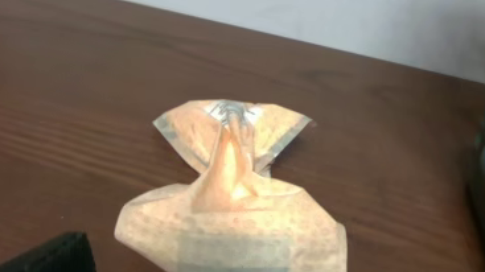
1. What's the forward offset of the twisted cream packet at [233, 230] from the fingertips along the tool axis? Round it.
13 cm
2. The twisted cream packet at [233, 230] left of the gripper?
yes
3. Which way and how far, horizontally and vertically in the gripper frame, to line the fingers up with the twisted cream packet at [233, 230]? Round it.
4 cm left, then 11 cm down
